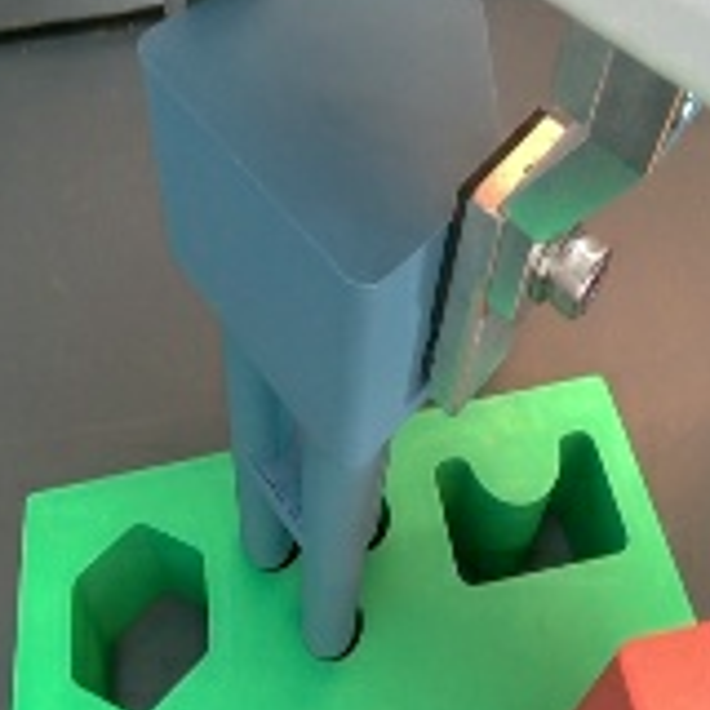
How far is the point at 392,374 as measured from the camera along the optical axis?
144mm

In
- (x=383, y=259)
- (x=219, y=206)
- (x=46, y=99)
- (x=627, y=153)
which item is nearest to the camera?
(x=627, y=153)

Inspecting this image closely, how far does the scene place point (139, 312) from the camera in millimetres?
359

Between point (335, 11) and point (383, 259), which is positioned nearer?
point (383, 259)

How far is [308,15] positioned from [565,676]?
0.174 meters

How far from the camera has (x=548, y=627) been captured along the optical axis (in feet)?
0.778

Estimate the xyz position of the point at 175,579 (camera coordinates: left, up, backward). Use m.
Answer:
(0.073, -0.068, -0.274)

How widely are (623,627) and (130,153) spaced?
1.078 ft

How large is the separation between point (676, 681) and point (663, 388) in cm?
23.1

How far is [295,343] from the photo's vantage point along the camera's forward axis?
148 millimetres

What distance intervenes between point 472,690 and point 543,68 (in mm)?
319

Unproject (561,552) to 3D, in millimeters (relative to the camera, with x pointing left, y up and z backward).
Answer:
(-85, -62, -297)

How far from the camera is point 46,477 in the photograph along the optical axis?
1.030ft

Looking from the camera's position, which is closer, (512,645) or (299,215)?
(299,215)

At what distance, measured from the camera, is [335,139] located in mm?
139

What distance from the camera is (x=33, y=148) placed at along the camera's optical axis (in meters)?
0.417

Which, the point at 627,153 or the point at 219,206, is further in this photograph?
the point at 219,206

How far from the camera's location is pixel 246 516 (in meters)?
0.225

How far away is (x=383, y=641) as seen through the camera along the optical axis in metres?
0.233

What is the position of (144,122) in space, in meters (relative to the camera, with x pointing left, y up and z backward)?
(0.133, 0.110, -0.428)

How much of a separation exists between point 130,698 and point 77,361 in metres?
0.138

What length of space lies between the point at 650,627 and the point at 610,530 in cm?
3.4

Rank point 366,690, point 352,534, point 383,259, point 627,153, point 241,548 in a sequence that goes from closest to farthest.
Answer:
point 627,153, point 383,259, point 352,534, point 366,690, point 241,548
